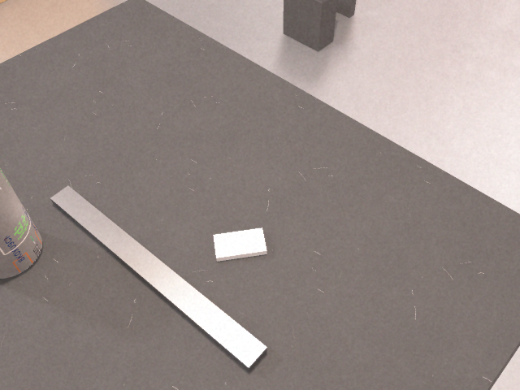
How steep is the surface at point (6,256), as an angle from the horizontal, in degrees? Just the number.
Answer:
90
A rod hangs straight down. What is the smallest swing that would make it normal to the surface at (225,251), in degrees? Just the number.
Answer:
1
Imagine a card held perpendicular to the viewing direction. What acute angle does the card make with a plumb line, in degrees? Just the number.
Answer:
51
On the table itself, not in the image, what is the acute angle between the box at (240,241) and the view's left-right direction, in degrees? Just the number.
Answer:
9
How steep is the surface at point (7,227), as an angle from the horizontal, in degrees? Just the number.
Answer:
90
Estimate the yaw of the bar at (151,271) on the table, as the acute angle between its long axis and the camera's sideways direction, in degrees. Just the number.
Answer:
41
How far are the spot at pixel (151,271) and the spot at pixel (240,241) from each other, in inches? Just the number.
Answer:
4
